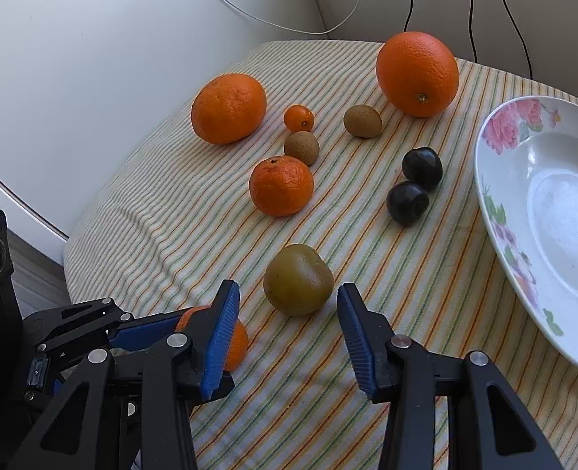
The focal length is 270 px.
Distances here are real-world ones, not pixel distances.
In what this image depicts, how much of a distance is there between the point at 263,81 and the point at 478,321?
12.10 inches

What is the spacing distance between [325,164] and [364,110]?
4.8cm

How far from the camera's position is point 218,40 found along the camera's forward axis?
32.3 centimetres

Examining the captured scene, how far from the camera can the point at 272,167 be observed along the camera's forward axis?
0.490 feet

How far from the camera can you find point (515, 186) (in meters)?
0.11

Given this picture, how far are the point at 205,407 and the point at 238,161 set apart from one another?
0.18 m

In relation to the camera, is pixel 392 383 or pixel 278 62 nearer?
pixel 392 383

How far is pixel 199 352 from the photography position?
72 mm

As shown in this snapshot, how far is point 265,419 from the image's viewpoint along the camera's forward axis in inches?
4.27

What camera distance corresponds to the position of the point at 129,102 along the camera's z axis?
11.13 inches

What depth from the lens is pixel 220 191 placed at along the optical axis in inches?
7.88

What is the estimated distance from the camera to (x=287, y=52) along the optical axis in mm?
312

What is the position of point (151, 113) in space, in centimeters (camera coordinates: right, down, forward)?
(-19.0, -16.5, 31.5)

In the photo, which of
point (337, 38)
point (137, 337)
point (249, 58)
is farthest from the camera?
point (337, 38)

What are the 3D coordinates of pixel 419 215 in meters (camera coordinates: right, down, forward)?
(0.070, -0.010, 0.135)

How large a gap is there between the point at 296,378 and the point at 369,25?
0.52 meters

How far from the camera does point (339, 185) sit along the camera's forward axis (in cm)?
17.0

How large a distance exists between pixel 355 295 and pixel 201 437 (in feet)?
0.36

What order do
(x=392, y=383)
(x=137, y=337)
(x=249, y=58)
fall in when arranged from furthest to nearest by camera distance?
(x=249, y=58)
(x=137, y=337)
(x=392, y=383)

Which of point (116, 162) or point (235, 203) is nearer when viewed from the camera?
point (235, 203)

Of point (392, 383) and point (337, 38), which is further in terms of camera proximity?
point (337, 38)

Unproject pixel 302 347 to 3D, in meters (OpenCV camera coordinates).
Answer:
(0.007, 0.054, 0.123)

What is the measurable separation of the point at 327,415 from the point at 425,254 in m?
0.09
